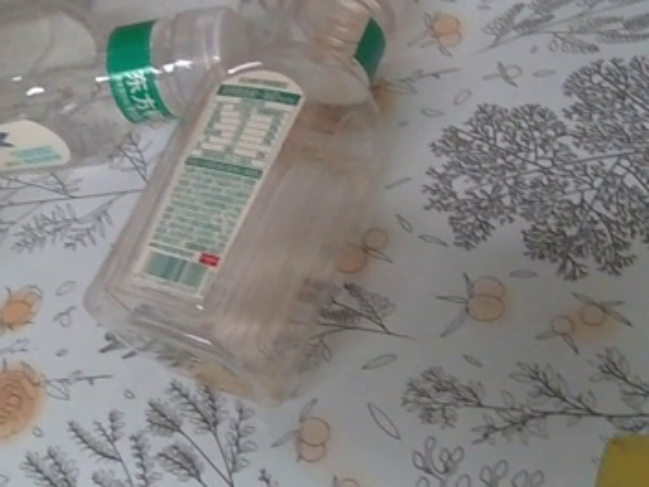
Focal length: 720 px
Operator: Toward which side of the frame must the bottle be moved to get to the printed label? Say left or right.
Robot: Right
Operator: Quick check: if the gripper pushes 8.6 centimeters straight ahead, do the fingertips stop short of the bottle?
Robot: Yes
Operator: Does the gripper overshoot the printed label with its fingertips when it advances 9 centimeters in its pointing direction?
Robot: No
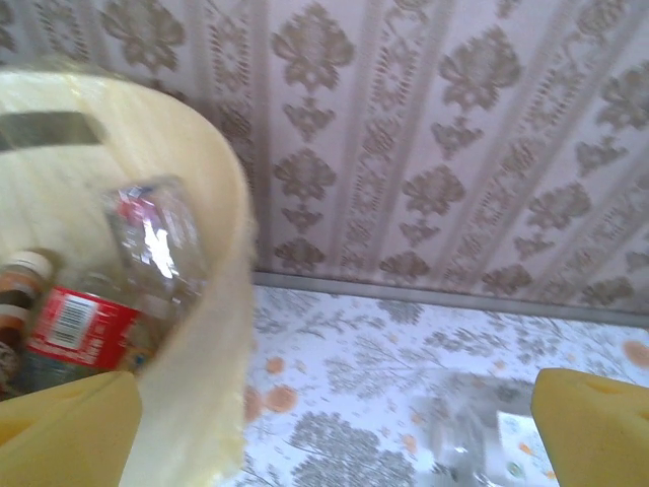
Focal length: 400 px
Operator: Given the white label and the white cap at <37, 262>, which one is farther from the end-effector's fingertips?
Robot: The white cap
